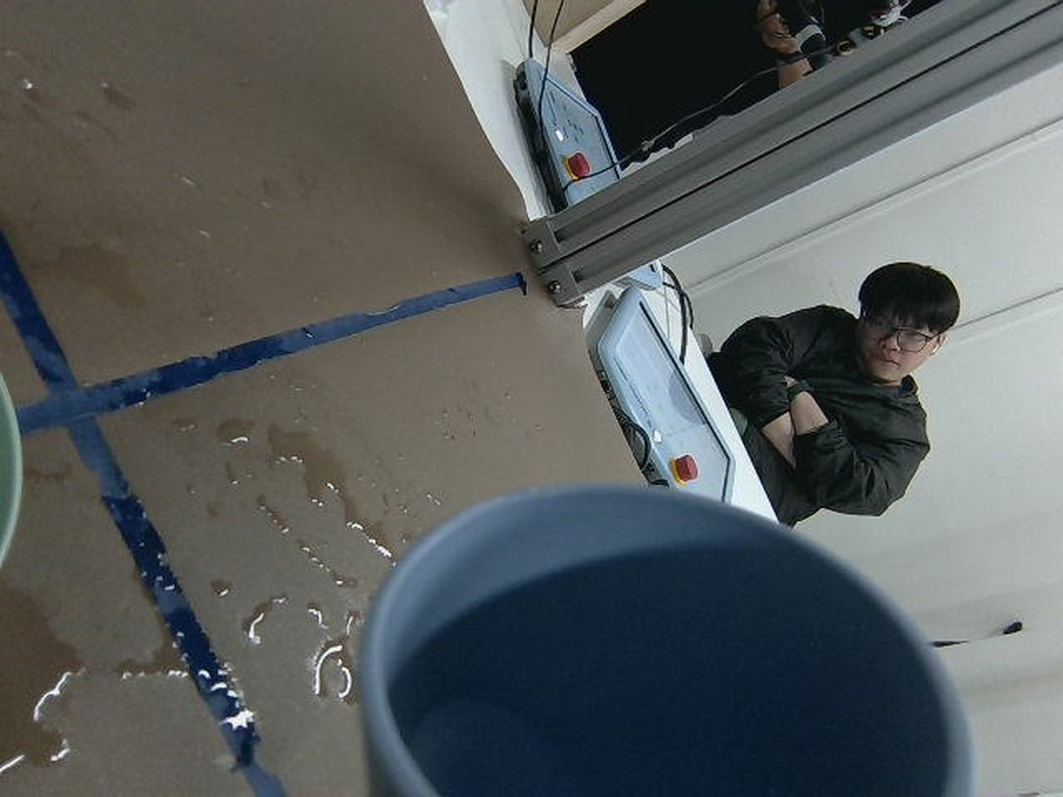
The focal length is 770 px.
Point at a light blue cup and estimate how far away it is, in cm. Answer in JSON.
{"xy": [577, 640], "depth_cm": 14.7}
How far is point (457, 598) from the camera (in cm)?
13.2
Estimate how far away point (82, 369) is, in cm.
24.9
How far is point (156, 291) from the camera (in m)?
0.284
